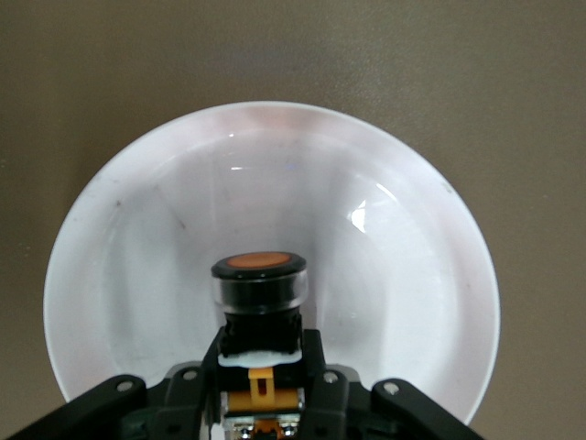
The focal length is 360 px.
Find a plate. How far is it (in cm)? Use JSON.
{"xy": [308, 181], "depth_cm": 14.8}
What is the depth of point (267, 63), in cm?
14.3
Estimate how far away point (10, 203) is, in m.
0.16
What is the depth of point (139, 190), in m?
0.15
